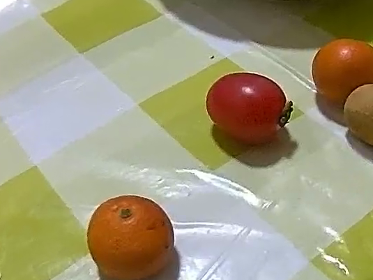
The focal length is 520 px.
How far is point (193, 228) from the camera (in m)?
0.196
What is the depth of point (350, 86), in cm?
22.4
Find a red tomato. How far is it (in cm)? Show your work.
Pixel: (249, 108)
Edge pixels: (209, 88), (283, 125)
Apparent size = sqrt((283 - 209)^2 + (125 - 88)^2) = 83 px
True size ≈ 3.5 cm
Depth = focal length * true size / apparent size = 520 * 3.5 / 83 = 21.9 cm
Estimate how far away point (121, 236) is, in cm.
16.8
